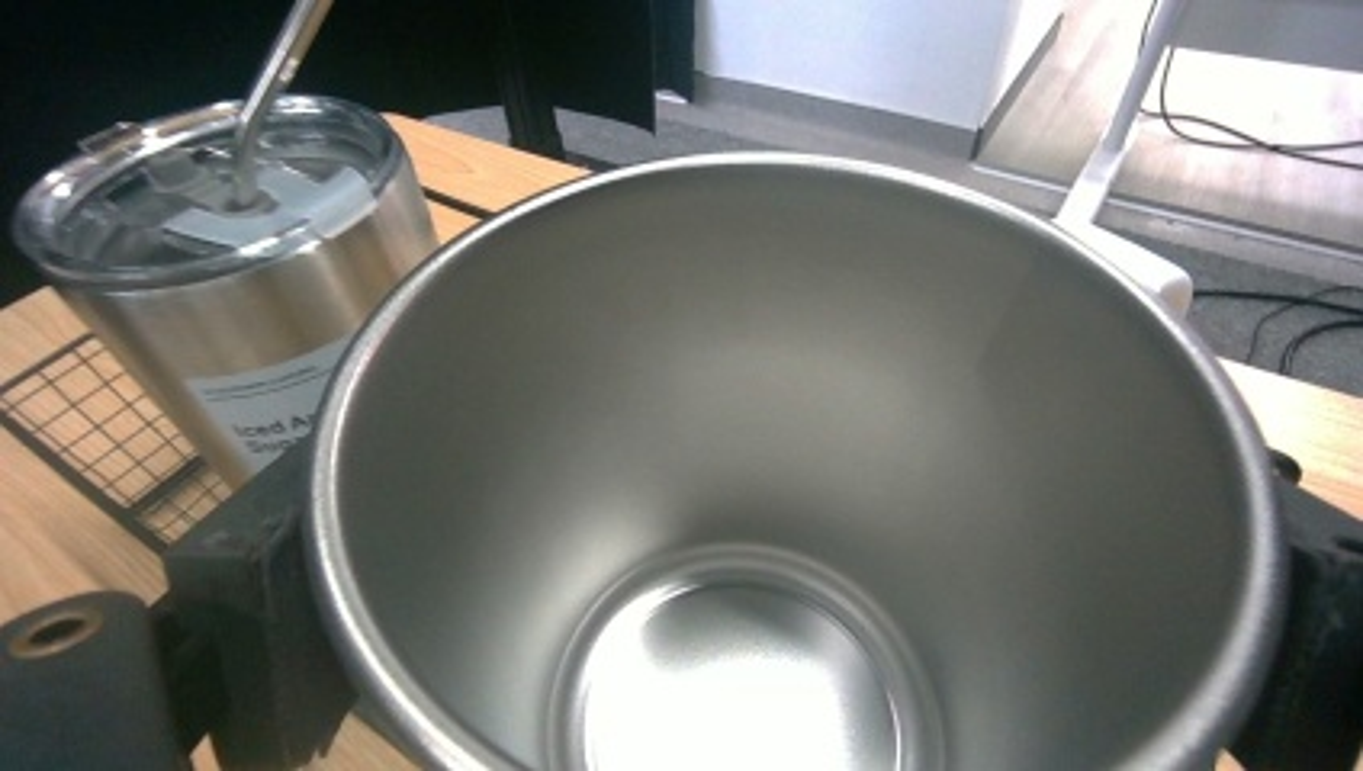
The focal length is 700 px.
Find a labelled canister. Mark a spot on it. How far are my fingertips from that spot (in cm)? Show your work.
Where the fingertips would meet: at (735, 425), depth: about 11.2 cm
Labelled canister: at (223, 290), depth: about 15.1 cm
Forward = object depth - fingertip depth = 15.1 - 11.2 = 3.9 cm
Right of the fingertips: about -10.8 cm
Down from the fingertips: about -2.7 cm
Straight-line distance = sqrt(forward^2 + right^2 + down^2) = sqrt(3.9^2 + (-10.8)^2 + (-2.7)^2) = 11.8 cm
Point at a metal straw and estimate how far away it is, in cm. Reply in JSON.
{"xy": [252, 117], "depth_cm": 16.6}
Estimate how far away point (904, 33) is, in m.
1.552
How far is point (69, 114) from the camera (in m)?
0.836
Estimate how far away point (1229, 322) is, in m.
1.313
